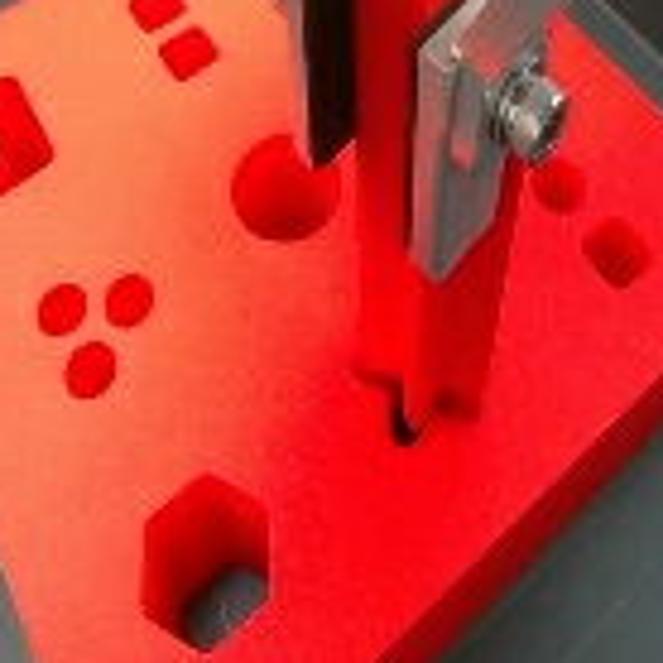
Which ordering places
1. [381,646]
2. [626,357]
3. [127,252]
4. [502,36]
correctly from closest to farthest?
[502,36] → [381,646] → [626,357] → [127,252]

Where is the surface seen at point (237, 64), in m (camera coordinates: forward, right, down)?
(0.268, -0.033, -0.071)

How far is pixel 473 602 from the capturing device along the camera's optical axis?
0.214 metres

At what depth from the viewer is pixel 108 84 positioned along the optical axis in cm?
26.6

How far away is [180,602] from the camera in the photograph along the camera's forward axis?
0.228 meters

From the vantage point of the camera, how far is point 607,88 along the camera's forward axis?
0.257m

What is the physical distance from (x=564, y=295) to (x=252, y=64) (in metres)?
0.125

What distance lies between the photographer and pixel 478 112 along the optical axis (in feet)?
0.377

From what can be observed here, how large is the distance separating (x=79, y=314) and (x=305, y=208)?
8.3cm

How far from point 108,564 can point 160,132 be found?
0.376 feet

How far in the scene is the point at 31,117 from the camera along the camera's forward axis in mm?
272

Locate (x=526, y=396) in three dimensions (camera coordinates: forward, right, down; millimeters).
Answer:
(208, 54, 14)

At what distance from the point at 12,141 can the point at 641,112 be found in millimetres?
226

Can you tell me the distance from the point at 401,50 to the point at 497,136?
0.025 m

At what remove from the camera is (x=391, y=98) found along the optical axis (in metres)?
0.142

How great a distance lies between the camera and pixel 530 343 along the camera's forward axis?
21.5 centimetres

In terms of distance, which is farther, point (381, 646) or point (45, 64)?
point (45, 64)

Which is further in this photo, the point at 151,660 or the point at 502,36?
the point at 151,660

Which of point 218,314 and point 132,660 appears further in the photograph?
point 218,314

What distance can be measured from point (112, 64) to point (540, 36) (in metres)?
0.199

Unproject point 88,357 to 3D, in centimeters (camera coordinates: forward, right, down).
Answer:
(22.2, -7.1, 0.6)

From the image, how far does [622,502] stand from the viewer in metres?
0.245

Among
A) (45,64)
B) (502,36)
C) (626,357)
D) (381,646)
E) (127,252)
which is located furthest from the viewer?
(45,64)
